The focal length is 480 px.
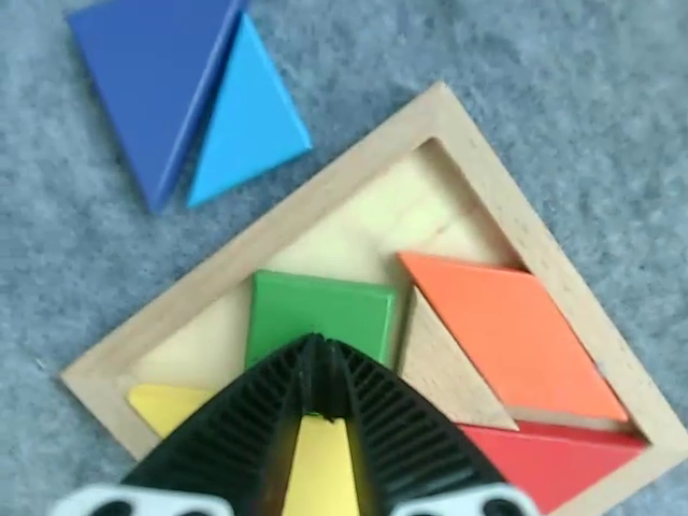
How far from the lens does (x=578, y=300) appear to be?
12.1 centimetres

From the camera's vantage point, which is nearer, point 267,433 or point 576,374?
point 267,433

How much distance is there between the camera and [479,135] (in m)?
0.115

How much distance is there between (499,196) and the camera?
118 mm

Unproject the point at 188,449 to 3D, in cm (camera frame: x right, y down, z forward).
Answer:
(-2.9, 3.3, 8.4)

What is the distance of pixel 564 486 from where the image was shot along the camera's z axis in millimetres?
129

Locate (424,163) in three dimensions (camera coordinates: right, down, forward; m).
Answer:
(0.017, -0.024, 0.122)

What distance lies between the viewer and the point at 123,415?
12.4 cm

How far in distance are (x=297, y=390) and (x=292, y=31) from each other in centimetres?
8.5

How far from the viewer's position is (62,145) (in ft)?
0.397

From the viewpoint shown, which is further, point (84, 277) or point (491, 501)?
point (84, 277)

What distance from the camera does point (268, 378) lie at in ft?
0.345

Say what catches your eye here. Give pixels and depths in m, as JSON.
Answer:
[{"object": "light blue triangle", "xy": [247, 119], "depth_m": 0.112}, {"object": "orange parallelogram", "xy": [505, 334], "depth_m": 0.121}, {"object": "dark blue triangle", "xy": [152, 76], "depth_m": 0.110}, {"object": "square wooden tray", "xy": [505, 204], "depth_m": 0.118}, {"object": "green square", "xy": [323, 311], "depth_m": 0.118}]

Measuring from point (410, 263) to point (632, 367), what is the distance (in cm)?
6.4

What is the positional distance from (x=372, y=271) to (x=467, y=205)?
0.096 feet

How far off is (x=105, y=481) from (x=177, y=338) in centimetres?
4.9

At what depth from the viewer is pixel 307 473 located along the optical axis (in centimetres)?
12.6
